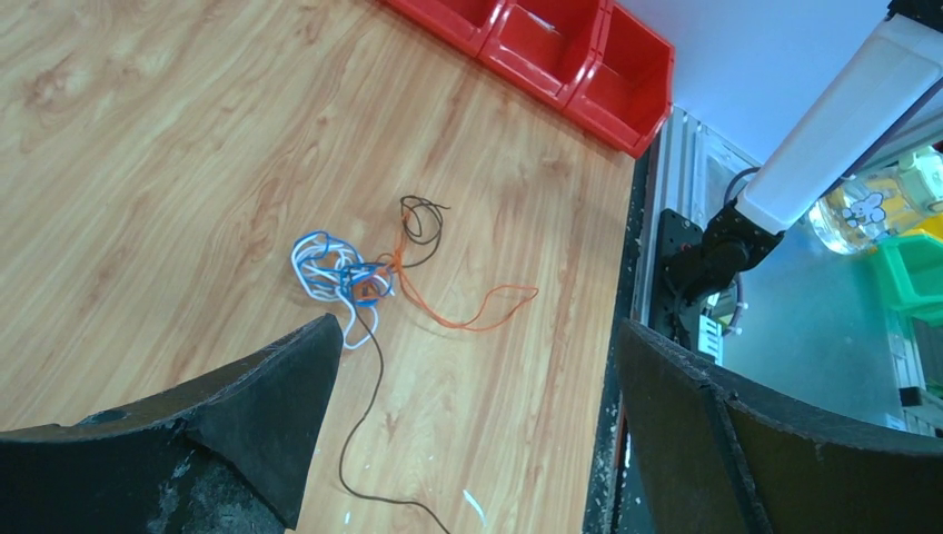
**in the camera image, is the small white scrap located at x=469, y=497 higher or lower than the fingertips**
Lower

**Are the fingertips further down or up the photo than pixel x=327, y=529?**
Up

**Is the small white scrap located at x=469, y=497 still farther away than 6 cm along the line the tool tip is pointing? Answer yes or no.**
No

